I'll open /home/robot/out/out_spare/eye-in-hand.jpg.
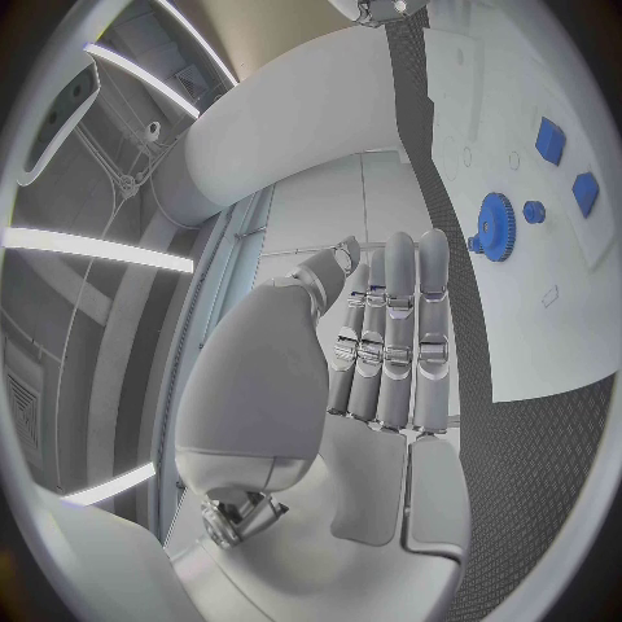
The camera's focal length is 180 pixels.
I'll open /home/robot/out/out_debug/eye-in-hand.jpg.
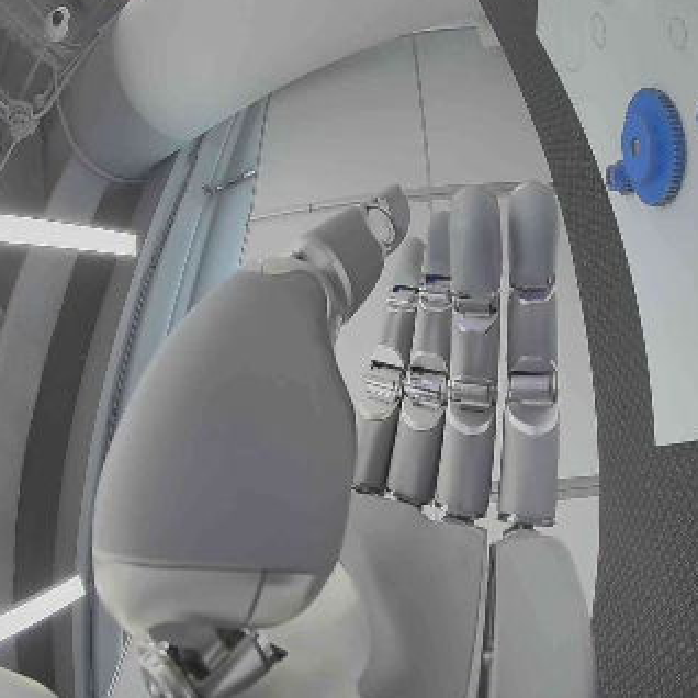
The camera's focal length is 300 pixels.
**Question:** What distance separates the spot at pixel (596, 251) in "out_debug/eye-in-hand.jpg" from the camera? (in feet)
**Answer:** ~0.8 ft

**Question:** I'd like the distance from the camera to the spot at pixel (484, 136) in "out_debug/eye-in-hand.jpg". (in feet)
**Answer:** ~3.4 ft

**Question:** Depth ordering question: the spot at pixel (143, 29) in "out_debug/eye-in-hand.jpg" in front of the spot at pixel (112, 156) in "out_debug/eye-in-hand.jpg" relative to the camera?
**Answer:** yes

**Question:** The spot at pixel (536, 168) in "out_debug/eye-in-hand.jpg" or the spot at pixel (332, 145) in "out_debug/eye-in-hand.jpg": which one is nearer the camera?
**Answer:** the spot at pixel (536, 168) in "out_debug/eye-in-hand.jpg"

